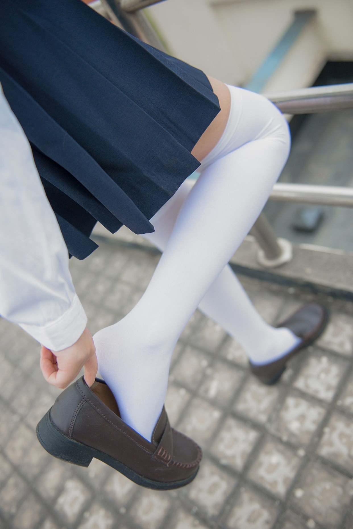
gripper opening for the brown leather loafer at pixel x=116, y=440 = 8 cm.
the loafer sole at pixel x=88, y=452 measured length = 21 cm.
the brown leather loafer at pixel x=116, y=440 real-world length = 22 cm.
